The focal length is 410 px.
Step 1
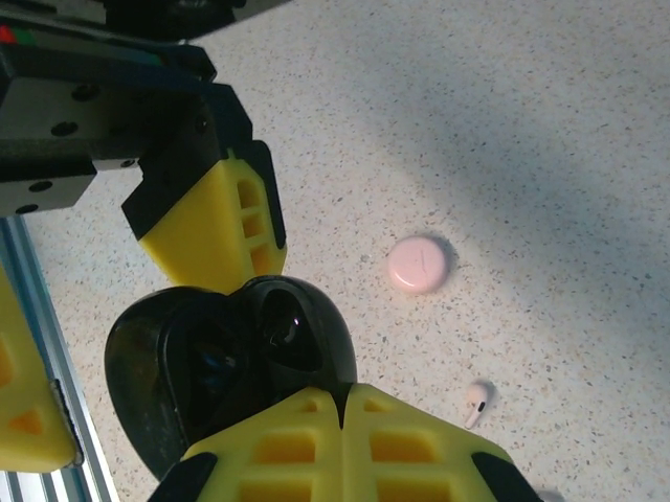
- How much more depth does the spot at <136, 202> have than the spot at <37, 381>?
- The gap is 2.8 inches.
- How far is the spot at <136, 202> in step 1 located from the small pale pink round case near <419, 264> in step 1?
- Around 9.0 inches.
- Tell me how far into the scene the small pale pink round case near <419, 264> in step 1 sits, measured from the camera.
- It's 13.0 inches away.
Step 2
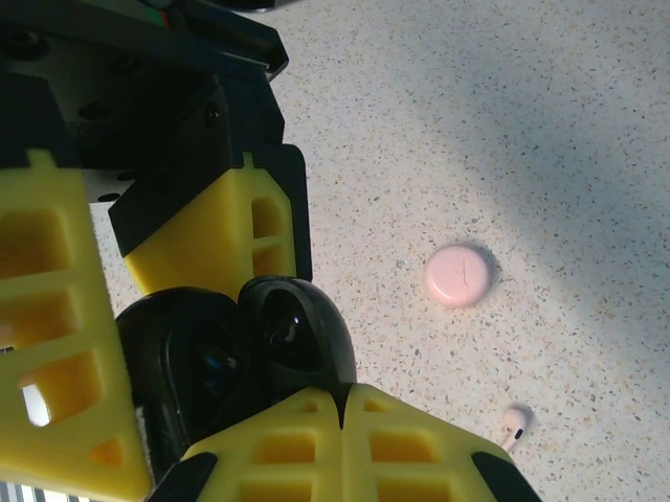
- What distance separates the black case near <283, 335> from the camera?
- Depth: 3.4 inches.
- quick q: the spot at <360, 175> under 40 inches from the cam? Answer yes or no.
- yes
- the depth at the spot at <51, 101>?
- The camera is 2.7 inches from the spot at <51, 101>.
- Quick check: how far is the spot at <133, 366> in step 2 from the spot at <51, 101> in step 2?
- Looks like 2.0 inches.
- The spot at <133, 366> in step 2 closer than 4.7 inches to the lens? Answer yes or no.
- yes
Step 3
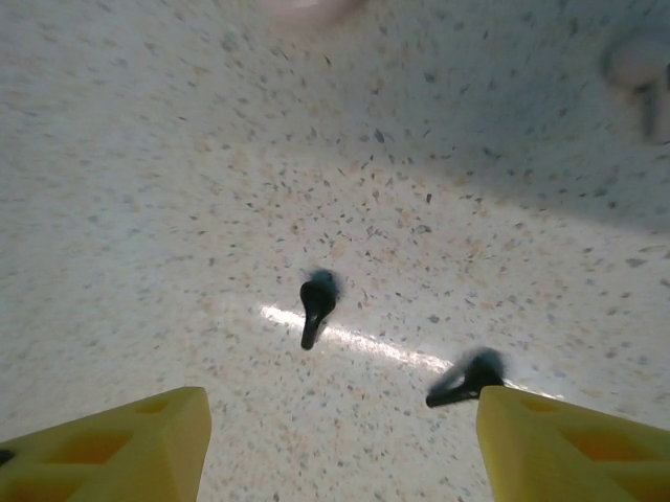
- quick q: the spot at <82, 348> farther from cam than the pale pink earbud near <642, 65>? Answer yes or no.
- yes
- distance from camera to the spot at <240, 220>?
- Close to 7.2 inches.
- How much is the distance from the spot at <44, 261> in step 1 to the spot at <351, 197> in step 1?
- They're about 13.1 inches apart.
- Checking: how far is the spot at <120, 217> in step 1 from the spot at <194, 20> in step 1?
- Roughly 15.1 inches in a straight line.
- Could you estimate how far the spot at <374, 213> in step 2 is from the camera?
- Roughly 14.2 inches from the viewpoint.
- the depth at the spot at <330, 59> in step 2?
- Maybe 16.7 inches.
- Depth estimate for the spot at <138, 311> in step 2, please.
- 3.3 inches.
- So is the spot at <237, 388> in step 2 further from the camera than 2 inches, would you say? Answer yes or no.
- yes
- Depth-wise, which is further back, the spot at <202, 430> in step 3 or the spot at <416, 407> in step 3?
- That would be the spot at <416, 407> in step 3.
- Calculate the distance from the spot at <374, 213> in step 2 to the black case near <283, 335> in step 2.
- Looks like 11.1 inches.
